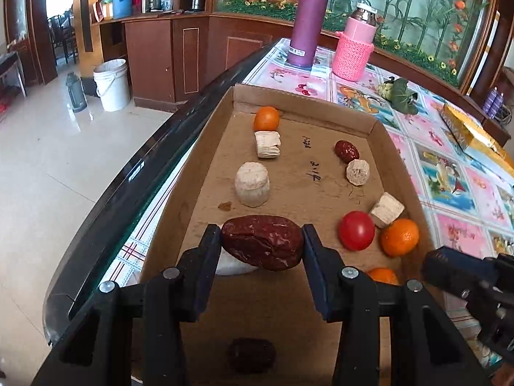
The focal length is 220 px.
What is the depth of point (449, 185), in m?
0.26
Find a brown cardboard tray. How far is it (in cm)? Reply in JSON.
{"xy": [298, 101], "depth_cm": 27.4}
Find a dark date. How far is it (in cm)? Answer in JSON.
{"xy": [251, 355], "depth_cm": 9.2}
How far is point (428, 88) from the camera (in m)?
1.08
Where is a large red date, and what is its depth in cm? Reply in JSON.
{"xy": [262, 244], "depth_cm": 10.5}
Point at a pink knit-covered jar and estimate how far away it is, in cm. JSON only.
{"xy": [358, 43], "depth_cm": 38.8}
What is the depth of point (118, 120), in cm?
143.1
